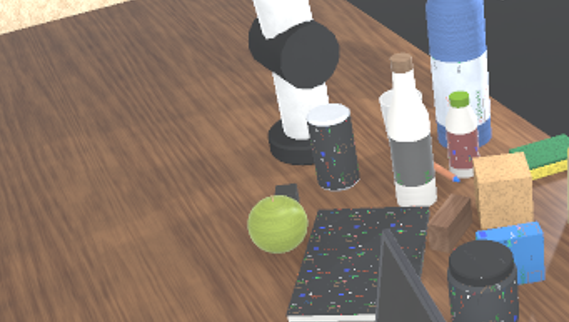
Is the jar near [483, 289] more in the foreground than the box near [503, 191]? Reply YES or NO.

YES

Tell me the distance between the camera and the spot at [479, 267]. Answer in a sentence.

The spot at [479, 267] appears at a camera distance of 1.1 m.

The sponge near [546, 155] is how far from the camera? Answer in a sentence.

The photo places the sponge near [546, 155] at a depth of 1.4 m.

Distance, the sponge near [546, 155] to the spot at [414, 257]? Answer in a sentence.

Between the sponge near [546, 155] and the spot at [414, 257], the distance is 0.3 m.

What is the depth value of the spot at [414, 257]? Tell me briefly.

The camera depth at the spot at [414, 257] is 1.2 m.

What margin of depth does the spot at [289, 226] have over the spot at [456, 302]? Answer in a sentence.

The range offset of the spot at [289, 226] beyond the spot at [456, 302] is 0.2 m.

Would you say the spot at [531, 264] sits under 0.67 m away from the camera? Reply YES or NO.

NO

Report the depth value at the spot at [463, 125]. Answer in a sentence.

The z-distance from the camera to the spot at [463, 125] is 1.4 m.

